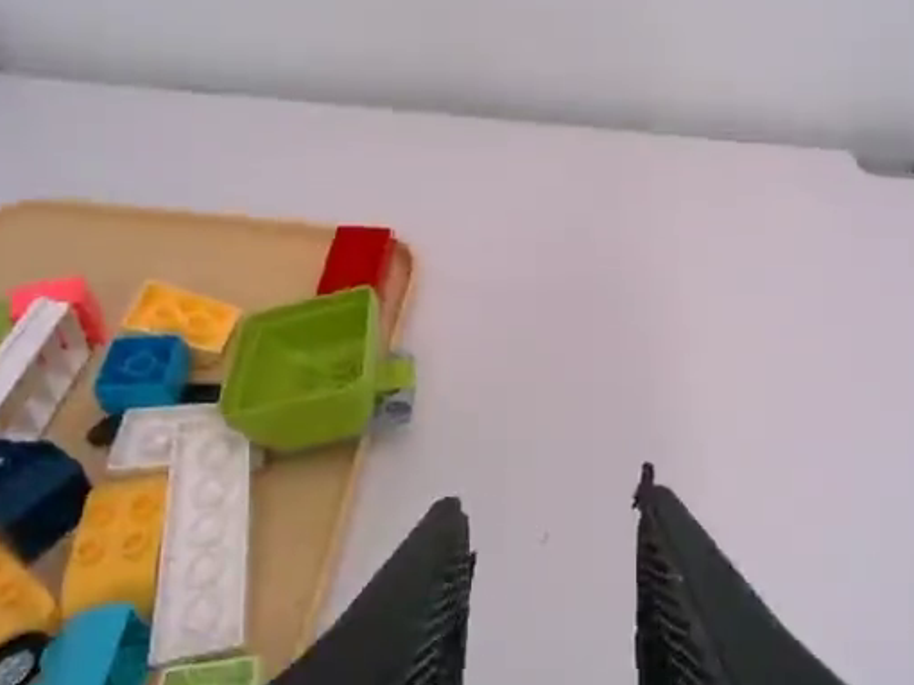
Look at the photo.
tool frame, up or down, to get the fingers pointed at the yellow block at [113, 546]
Down.
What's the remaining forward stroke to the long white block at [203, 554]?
12.5 centimetres.
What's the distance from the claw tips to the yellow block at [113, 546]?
25.5 centimetres.
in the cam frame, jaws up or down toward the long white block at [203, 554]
Down.
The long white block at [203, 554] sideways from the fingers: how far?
Left: 13.6 centimetres.
